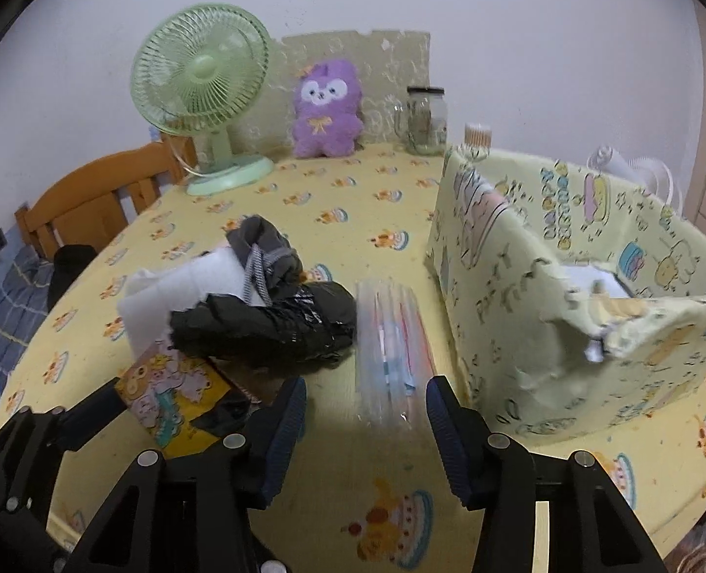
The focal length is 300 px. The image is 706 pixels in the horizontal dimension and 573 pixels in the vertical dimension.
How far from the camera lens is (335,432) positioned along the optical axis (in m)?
0.137

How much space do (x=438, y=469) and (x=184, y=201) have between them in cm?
51.8

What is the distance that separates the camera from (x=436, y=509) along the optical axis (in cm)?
10.0

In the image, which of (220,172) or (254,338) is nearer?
(254,338)

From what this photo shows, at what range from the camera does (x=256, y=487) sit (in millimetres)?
63

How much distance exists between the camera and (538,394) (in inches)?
2.95

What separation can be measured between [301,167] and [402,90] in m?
0.303

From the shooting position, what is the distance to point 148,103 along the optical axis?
29.8cm

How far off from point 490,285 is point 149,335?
18.0cm

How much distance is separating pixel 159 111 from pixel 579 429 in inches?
21.37

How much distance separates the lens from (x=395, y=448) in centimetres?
12.7

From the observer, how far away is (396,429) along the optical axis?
0.133 meters

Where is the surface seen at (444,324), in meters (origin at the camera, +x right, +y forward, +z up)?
(0.059, 0.189, -0.025)

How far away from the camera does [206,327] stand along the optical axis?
0.392ft

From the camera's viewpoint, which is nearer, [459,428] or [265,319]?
[459,428]

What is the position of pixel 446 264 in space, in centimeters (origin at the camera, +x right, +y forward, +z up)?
(5.7, 17.6, 1.4)

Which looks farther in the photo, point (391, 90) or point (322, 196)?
point (391, 90)

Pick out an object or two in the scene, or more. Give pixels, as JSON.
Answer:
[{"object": "clear plastic sleeve", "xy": [392, 342]}, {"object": "yellow paper-covered box", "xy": [588, 283]}]
